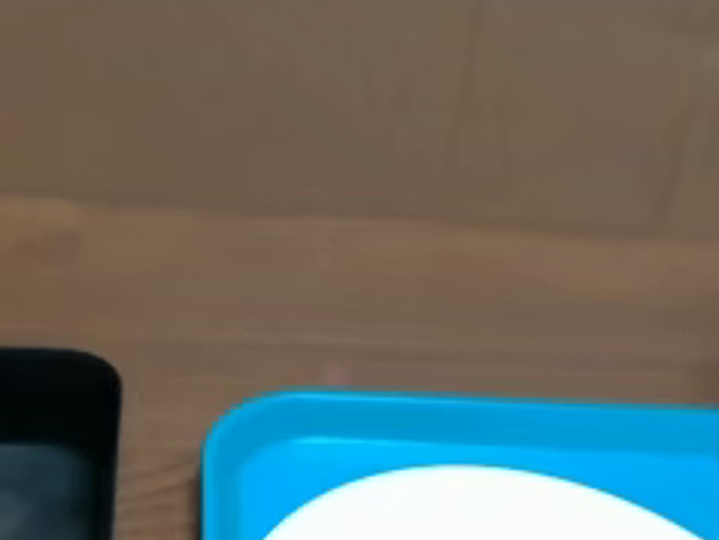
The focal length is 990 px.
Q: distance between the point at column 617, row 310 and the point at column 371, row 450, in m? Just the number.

0.214

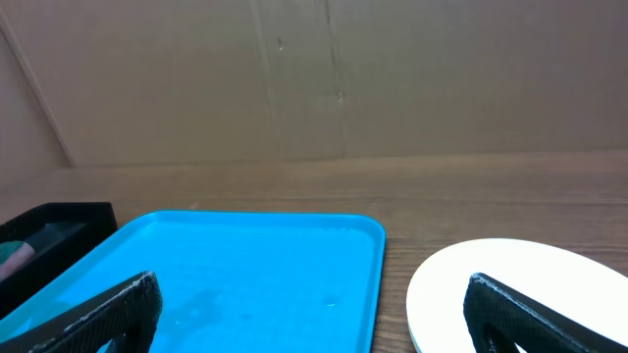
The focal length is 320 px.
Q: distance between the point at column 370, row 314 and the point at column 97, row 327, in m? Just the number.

0.255

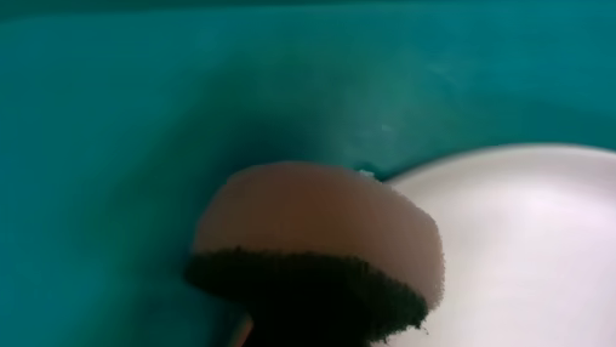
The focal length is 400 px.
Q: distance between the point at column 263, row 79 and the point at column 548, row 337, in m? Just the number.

0.126

